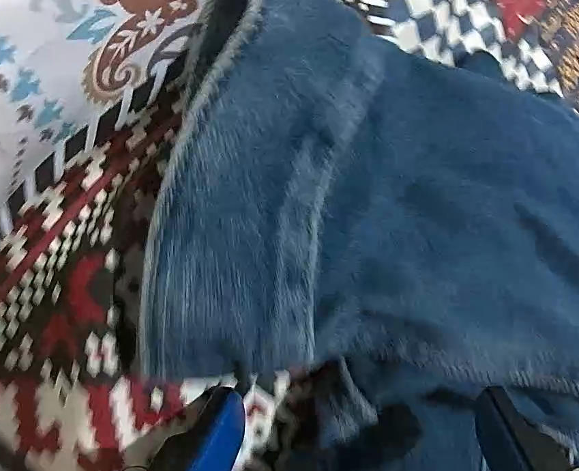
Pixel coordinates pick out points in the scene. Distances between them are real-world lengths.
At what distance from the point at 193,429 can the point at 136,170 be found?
0.063m

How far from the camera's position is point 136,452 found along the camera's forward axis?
0.092m

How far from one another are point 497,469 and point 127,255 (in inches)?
4.06

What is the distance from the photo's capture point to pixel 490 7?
0.653 ft

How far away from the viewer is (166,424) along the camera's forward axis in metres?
0.098

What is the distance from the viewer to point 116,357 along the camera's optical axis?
9.4 centimetres

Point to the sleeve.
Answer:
(416, 216)

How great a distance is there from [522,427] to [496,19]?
0.227m

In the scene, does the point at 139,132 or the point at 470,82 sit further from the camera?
the point at 470,82

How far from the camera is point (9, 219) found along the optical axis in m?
0.079

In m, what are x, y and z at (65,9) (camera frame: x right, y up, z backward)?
(-0.039, 0.038, -0.055)

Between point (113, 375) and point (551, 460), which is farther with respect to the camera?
point (113, 375)

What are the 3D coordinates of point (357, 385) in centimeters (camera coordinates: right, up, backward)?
(1.8, -4.2, -11.2)

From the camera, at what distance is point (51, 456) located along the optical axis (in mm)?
82

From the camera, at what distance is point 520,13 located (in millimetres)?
226

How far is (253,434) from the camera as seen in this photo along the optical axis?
11.0 centimetres

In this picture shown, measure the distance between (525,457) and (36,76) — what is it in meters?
0.118

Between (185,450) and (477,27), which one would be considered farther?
(477,27)
